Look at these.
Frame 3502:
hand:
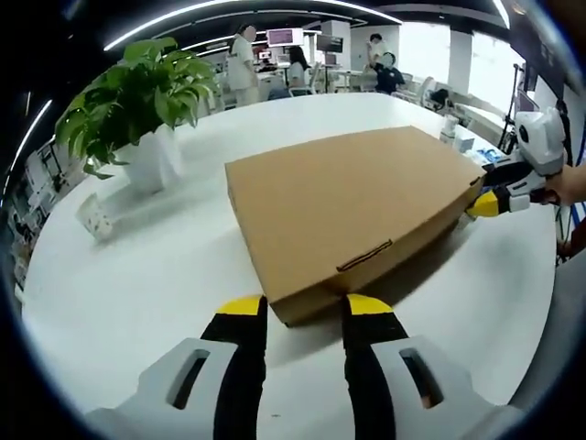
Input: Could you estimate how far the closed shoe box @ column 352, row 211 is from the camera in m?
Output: 0.128m
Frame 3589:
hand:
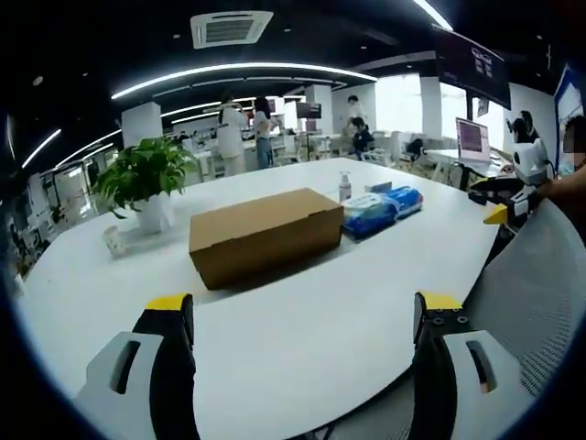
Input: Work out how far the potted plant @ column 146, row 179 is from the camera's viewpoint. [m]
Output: 0.422m
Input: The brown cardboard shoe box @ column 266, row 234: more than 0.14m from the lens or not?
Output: Yes
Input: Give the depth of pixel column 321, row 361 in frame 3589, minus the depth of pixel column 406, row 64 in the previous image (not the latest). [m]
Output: -3.483m
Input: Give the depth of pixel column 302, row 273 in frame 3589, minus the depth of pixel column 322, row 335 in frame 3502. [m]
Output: 0.193m
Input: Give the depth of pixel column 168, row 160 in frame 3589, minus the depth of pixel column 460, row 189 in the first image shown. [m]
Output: 0.347m
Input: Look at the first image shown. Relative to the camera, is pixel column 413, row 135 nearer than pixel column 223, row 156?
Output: Yes
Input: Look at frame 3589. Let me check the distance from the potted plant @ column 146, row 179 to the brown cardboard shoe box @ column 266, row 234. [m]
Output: 0.421m
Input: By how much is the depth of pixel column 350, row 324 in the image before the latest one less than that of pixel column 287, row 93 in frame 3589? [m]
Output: 6.478m
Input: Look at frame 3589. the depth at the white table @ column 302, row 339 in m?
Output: 0.221m
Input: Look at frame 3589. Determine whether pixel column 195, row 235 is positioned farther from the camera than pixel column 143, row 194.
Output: No
